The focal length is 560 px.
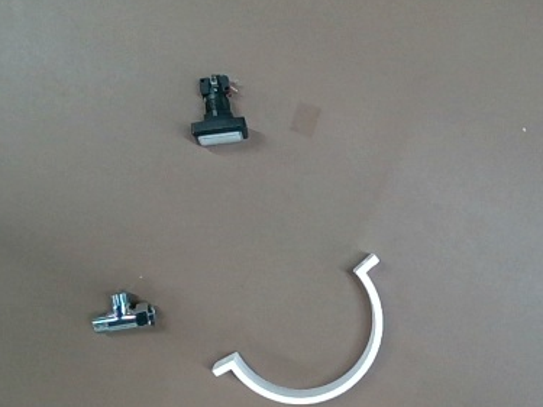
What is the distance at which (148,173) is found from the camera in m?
0.560

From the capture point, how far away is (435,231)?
55.2cm

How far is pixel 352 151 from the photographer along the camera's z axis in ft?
1.824

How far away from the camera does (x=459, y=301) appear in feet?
1.804

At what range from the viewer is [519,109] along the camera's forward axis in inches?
21.75

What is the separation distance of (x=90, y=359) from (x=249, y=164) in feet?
0.831

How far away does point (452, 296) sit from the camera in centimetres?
55.0

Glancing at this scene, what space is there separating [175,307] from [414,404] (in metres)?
0.262

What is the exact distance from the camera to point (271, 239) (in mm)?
556

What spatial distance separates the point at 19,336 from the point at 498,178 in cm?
50.4

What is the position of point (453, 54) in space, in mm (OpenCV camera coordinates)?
(177, -144, 555)

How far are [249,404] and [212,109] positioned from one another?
293 millimetres

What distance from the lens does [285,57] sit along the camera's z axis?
559mm

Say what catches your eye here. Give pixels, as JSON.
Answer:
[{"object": "white C-shaped ring", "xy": [358, 374]}]

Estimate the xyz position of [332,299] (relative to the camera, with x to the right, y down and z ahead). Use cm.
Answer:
(6.1, 9.6, 55.3)
